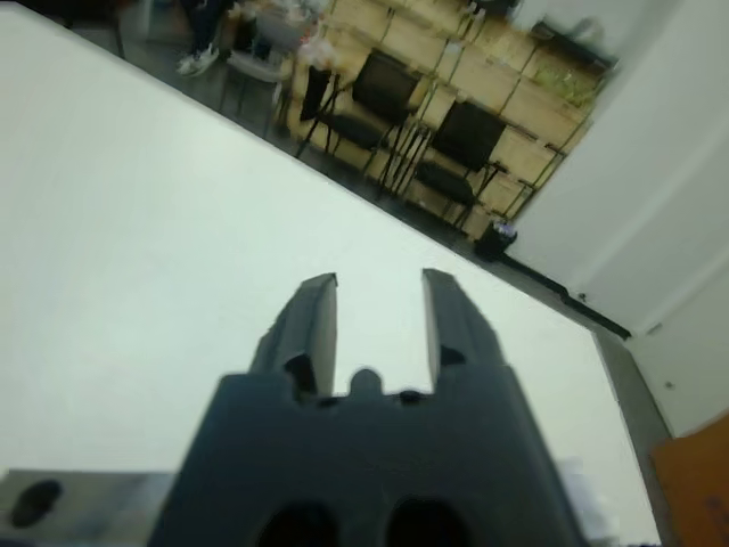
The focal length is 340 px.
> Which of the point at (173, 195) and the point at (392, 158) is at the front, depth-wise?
the point at (173, 195)
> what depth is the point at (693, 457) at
1.9 m
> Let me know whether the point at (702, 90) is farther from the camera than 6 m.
nope
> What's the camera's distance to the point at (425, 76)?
3.3 m
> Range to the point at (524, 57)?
3.1 m
